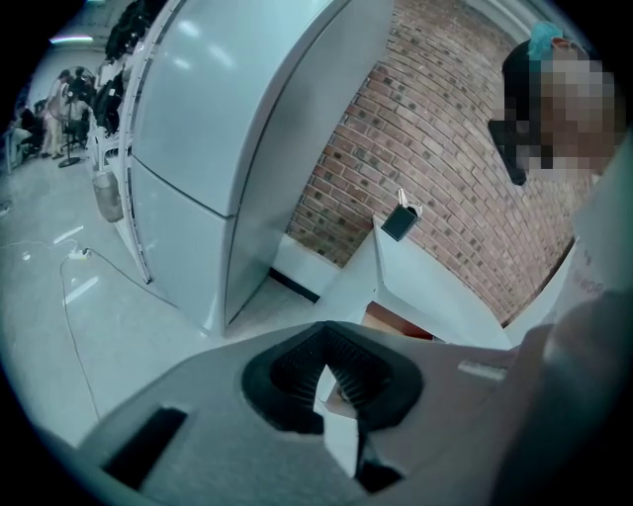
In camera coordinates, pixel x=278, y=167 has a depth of 35 cm.
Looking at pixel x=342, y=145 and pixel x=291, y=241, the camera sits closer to pixel x=342, y=145.
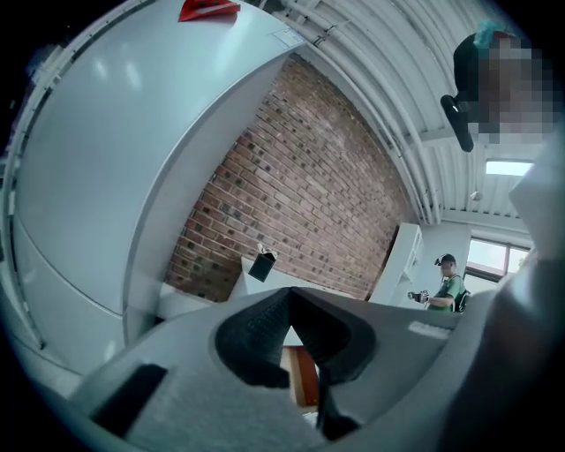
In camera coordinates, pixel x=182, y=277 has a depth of 67 cm.
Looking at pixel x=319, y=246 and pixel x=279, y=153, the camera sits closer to pixel x=279, y=153.
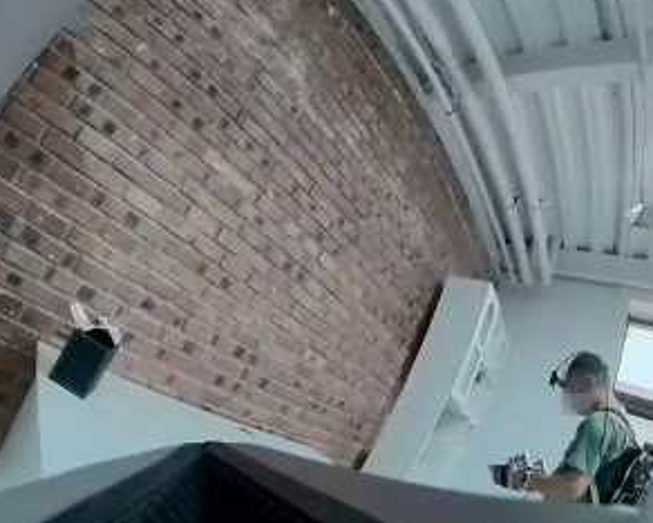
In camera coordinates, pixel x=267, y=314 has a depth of 116 cm.
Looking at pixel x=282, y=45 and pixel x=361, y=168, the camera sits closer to pixel x=282, y=45.
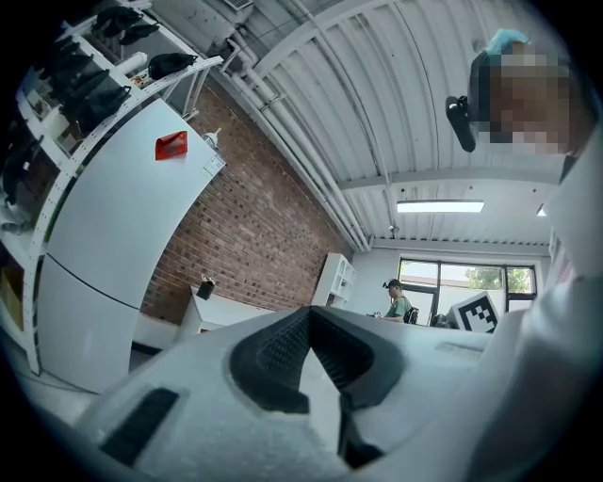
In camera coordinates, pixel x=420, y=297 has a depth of 234 cm.
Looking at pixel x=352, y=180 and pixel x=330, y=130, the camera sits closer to pixel x=330, y=130.
